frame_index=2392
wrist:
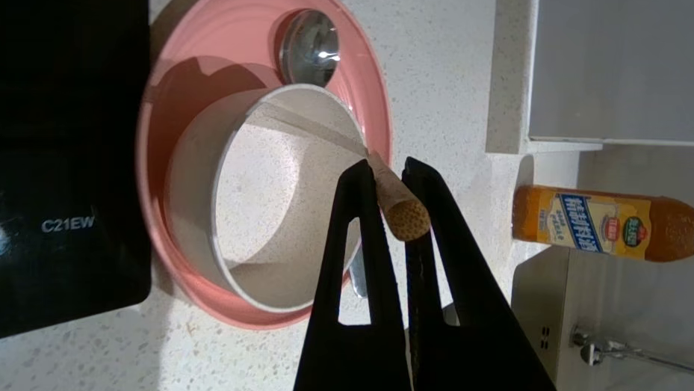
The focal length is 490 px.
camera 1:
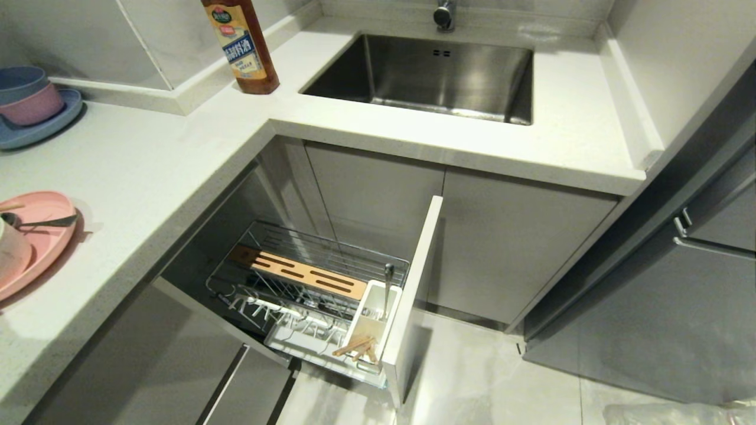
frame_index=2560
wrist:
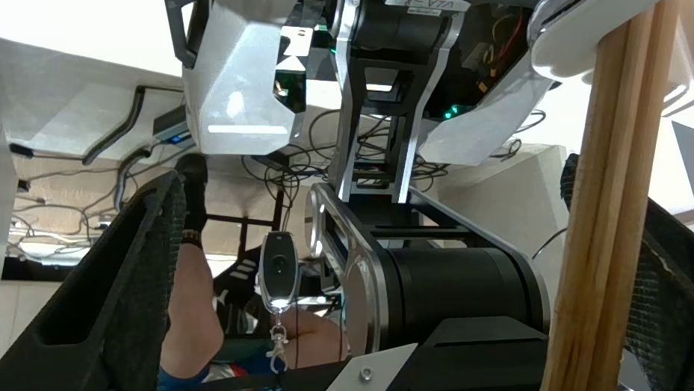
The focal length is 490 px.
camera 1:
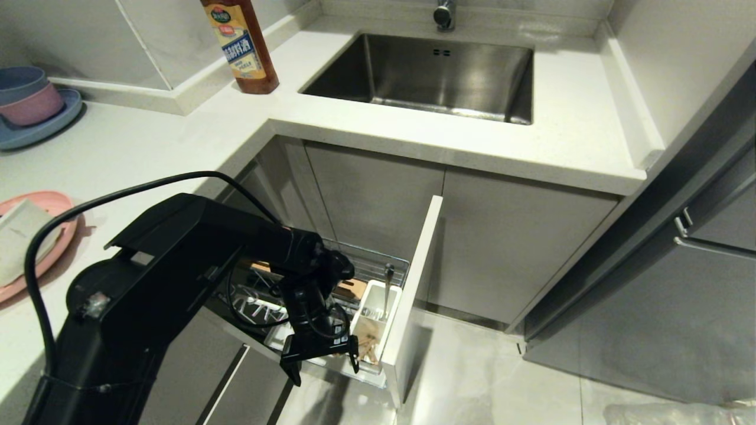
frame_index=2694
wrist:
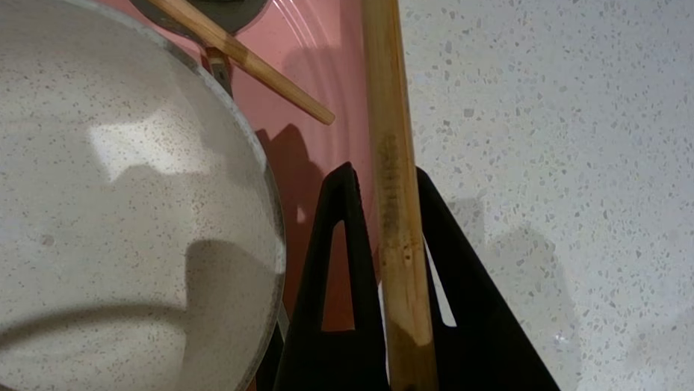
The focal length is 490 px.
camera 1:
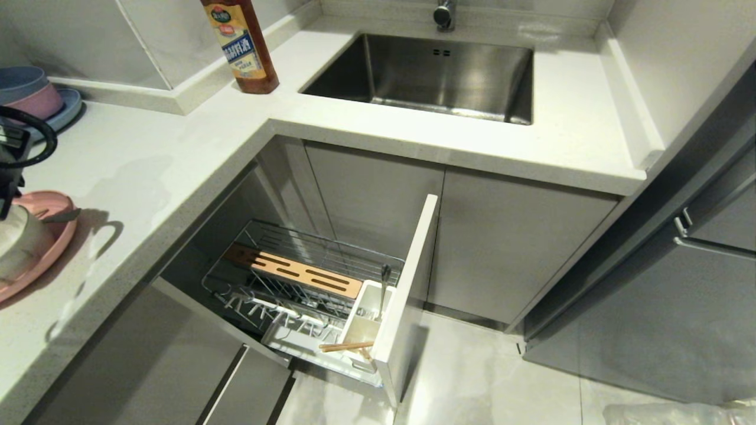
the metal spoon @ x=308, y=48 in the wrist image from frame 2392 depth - 11 in
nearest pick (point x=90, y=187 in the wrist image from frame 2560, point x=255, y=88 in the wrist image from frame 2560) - Point x=255, y=88 in the wrist image from frame 2560
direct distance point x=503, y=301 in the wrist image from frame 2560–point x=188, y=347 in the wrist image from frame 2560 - 38 in
